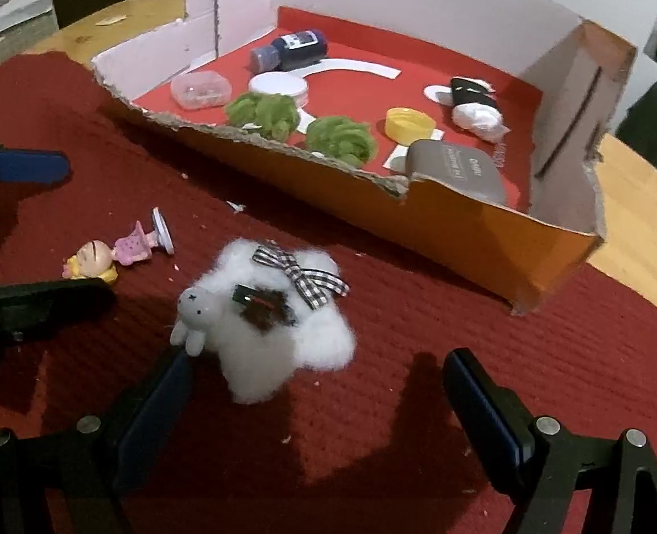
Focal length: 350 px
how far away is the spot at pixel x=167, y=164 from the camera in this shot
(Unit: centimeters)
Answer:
17.6cm.
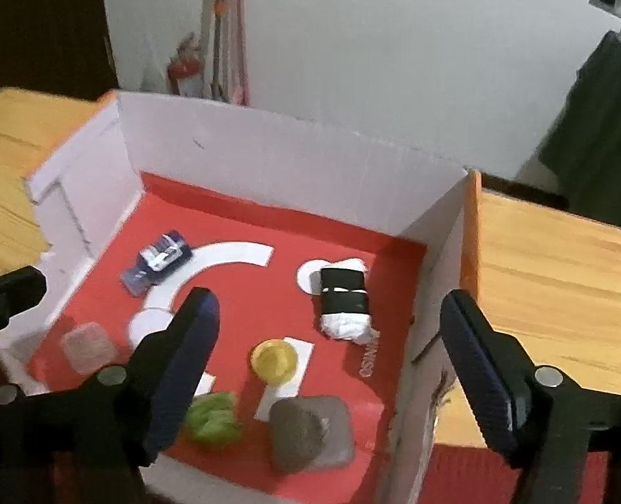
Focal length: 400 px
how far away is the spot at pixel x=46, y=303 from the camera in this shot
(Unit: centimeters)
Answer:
25.7cm.
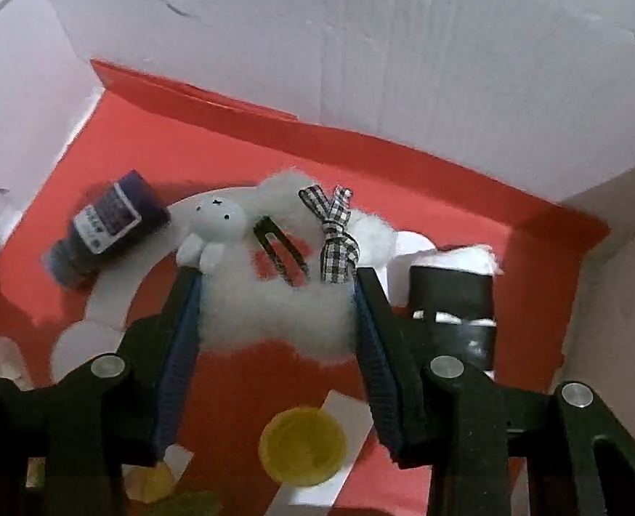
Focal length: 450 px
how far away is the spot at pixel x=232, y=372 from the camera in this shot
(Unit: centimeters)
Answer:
18.1cm.
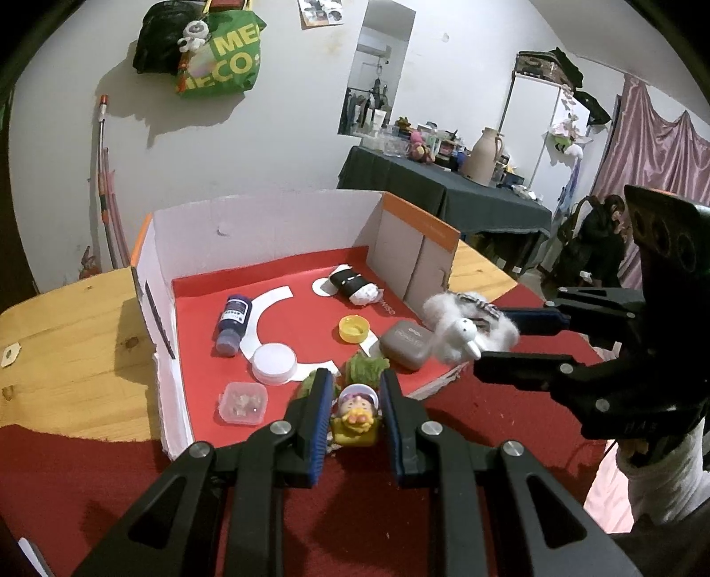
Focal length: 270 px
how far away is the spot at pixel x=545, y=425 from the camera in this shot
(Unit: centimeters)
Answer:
22.7cm.
